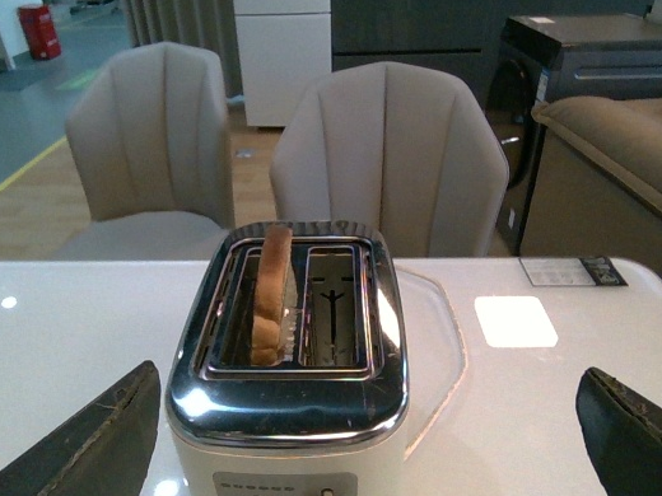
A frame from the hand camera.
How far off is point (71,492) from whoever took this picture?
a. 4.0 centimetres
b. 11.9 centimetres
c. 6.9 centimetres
c. 6.9 centimetres
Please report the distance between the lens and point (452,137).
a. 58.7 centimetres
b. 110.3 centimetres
b. 110.3 centimetres
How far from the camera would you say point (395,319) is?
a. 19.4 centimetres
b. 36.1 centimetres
b. 36.1 centimetres
